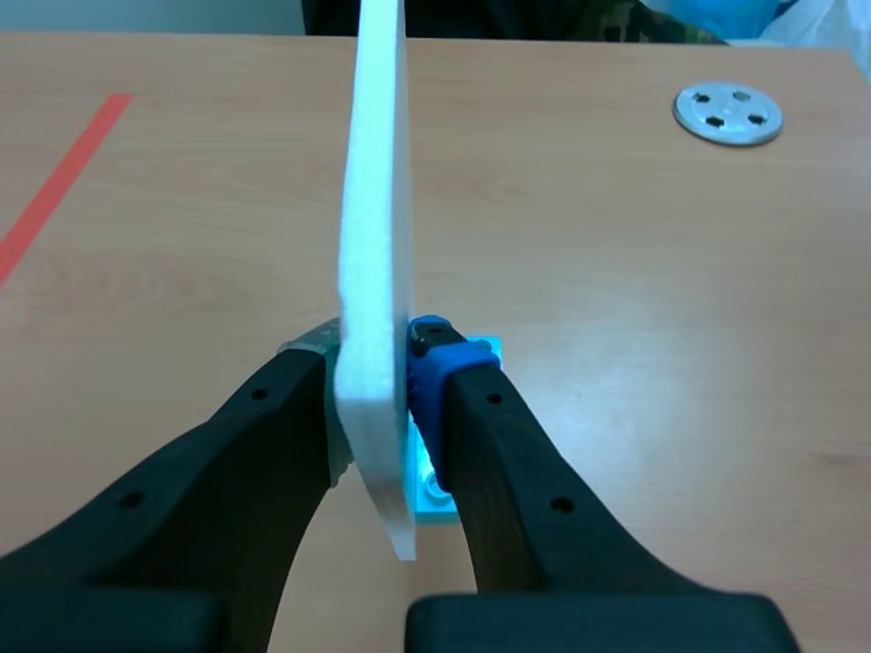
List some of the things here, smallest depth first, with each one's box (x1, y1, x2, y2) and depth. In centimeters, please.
red tape strip: [0, 94, 132, 286]; 33.5 cm
silver metal disc: [672, 82, 784, 147]; 38.4 cm

